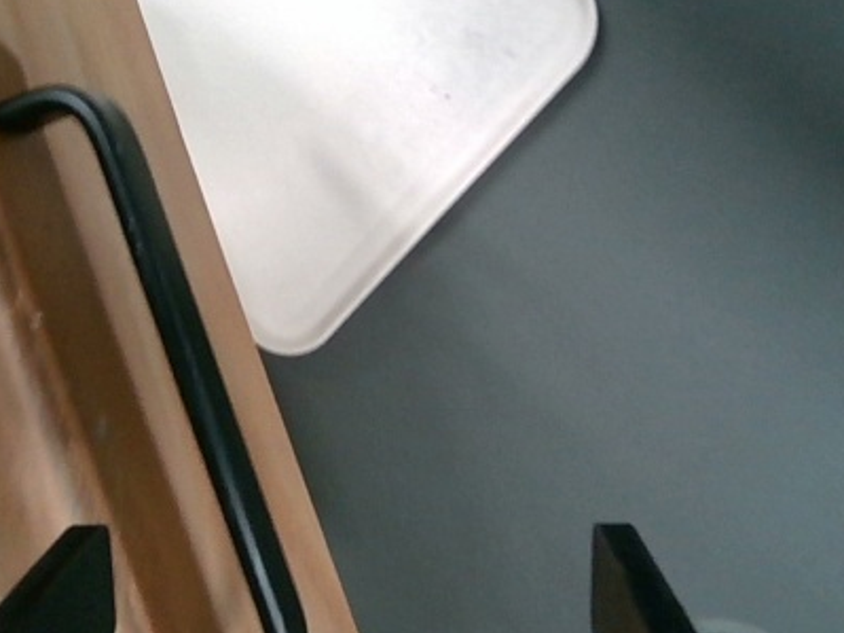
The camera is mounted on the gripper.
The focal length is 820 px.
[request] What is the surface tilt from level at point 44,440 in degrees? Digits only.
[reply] 61
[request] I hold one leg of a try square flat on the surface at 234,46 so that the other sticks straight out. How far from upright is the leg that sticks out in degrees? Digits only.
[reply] 0
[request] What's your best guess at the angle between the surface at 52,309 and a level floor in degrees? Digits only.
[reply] 84
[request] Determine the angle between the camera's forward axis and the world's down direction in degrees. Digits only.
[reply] 17
